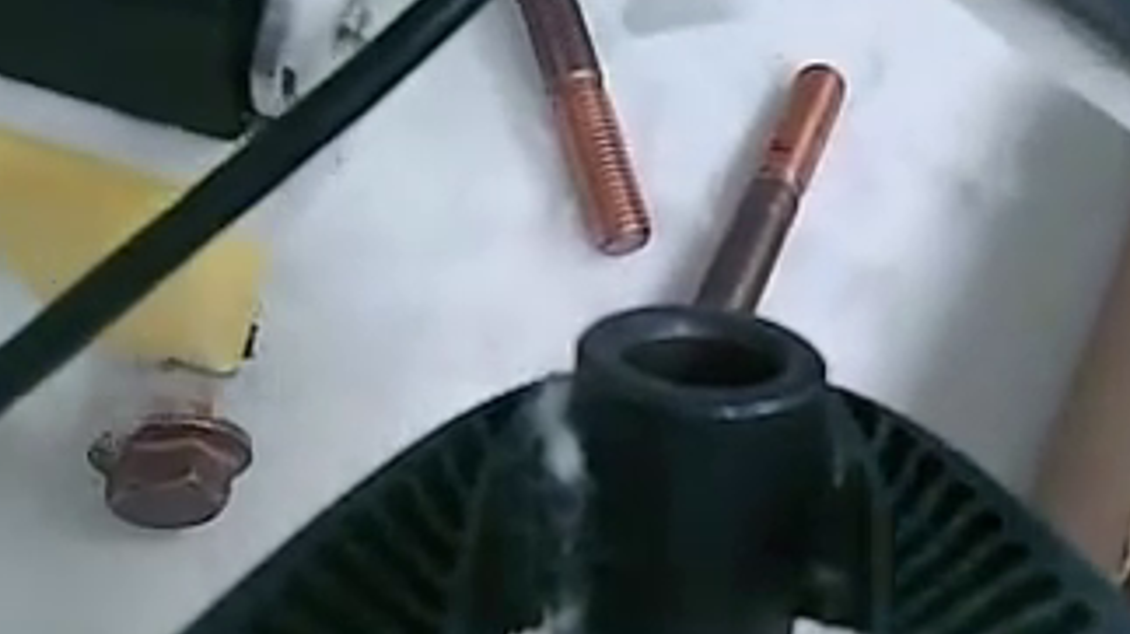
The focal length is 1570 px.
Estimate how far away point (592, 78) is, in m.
0.262
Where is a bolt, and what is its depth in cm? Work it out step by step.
Position in the image: (173, 471)
Edges: (157, 418), (197, 523)
Size in the image = √((197 - 157)² + (523 - 418)²) = 112 px
Actual size ≈ 1.5 cm
Distance = focal length × actual size / size in the image = 1570 × 1.5 / 112 = 21.0 cm
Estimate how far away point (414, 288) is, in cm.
24.4
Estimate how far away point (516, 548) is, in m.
0.113
